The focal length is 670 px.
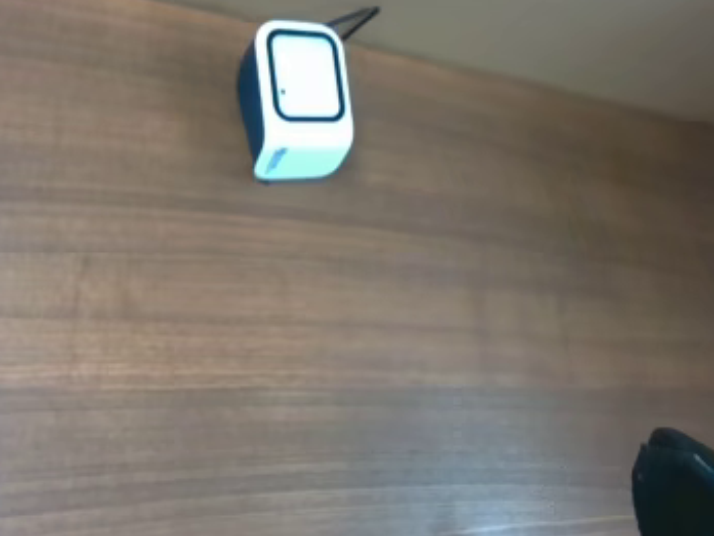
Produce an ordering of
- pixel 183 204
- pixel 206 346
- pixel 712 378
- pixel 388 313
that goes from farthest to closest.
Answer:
pixel 712 378
pixel 388 313
pixel 183 204
pixel 206 346

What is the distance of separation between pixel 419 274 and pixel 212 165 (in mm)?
220

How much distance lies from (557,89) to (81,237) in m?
0.624

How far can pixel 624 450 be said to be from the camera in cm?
67.8

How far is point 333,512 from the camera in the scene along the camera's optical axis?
519 mm

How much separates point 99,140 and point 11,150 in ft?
0.230

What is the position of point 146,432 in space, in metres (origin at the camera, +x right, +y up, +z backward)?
(-0.152, -0.118, -0.475)

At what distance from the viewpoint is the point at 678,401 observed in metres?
0.740

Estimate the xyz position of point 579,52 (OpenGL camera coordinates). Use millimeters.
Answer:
(265, 258, -802)

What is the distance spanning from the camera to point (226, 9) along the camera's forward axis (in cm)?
66.0

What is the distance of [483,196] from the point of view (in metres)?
0.725

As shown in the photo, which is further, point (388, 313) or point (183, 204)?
point (388, 313)

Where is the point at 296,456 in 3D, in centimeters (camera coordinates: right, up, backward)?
(-4.8, -14.5, -52.1)

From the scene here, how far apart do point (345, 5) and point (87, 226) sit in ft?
1.164

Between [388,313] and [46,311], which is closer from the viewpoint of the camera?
[46,311]

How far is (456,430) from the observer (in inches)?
23.53

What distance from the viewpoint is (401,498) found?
54.9 centimetres

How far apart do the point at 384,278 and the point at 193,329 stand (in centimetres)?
18.9

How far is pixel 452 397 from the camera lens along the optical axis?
0.608 metres

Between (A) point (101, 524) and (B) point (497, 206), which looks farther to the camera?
(B) point (497, 206)

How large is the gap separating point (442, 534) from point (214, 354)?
23.5 cm

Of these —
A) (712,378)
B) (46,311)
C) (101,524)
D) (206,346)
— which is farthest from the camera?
(712,378)

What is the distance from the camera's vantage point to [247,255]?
22.32 inches
